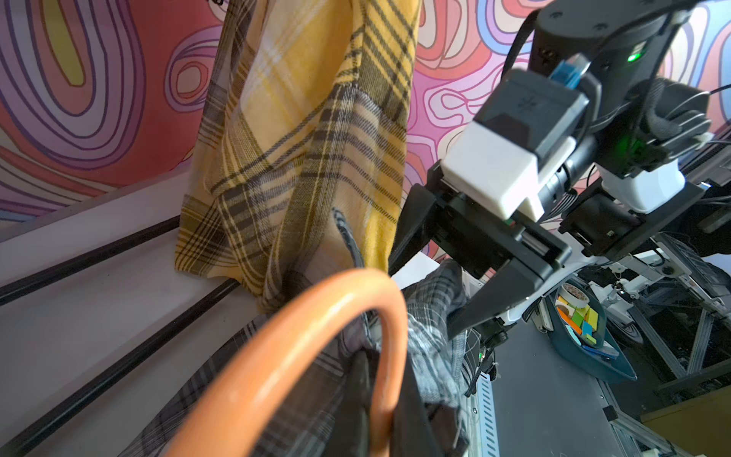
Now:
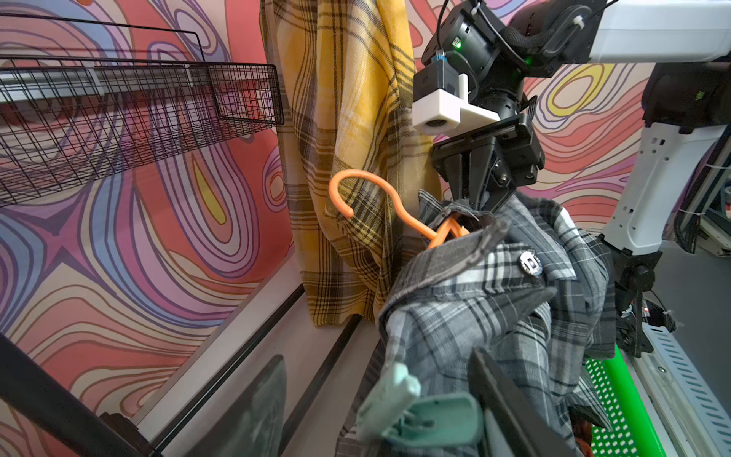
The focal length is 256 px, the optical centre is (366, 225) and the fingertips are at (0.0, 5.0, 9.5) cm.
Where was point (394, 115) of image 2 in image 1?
[341, 93]
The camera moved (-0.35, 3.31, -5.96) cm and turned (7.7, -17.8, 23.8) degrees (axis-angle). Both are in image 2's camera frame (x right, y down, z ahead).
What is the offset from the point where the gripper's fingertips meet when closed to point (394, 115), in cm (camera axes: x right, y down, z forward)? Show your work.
Match in image 1: (341, 93)
Lens distortion: small, but non-square pixels can throw off triangulation
Depth by eye ≈ 25.2 cm
Right of the camera ≈ 2.7 cm
Down from the camera ≈ -10.1 cm
From the fingertips = (right, down, depth) − fingertips = (2.7, -10.1, 25.2) − (0.0, 5.0, 9.5) = (2.7, -15.1, 15.7) cm
Between the fingers? no
